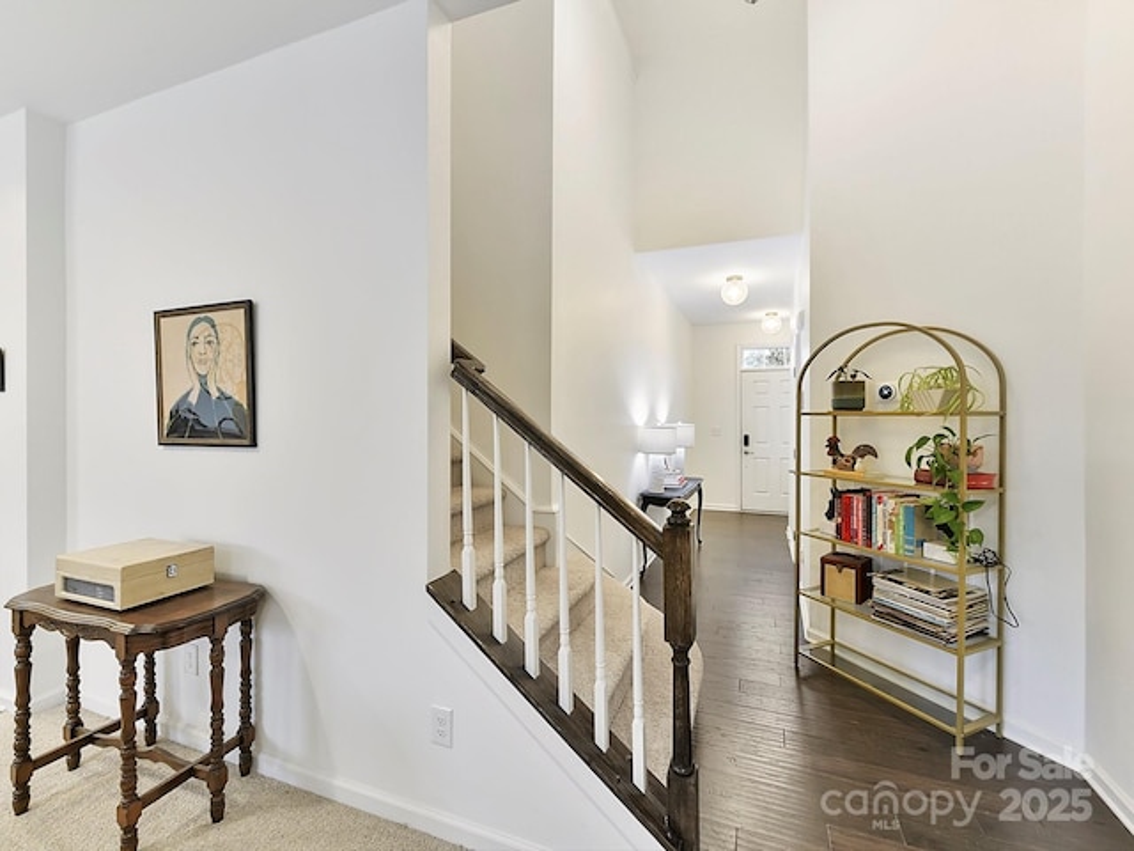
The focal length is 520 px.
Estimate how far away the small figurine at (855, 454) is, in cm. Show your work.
Edges: (825, 444), (878, 457)
True size: about 27.4 cm
Size in pixels = sqrt((878 - 825)^2 + (457 - 444)^2) = 55 px
Distance from the camera = focal length * true size / size in pixels = 520 * 27.4 / 55 = 259.1 cm
